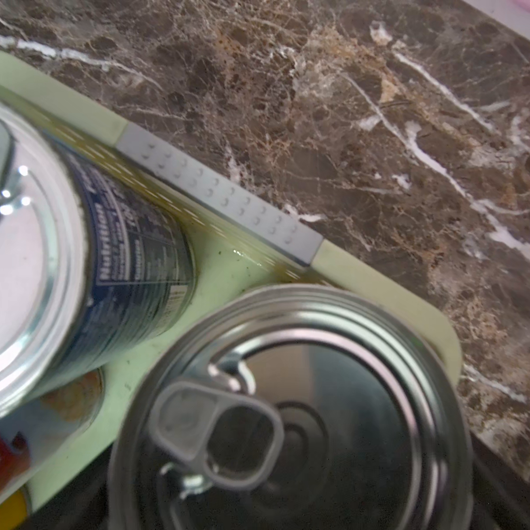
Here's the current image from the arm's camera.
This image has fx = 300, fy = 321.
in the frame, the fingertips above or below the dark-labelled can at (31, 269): below
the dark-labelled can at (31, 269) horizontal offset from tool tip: 63 mm left
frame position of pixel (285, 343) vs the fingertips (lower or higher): higher
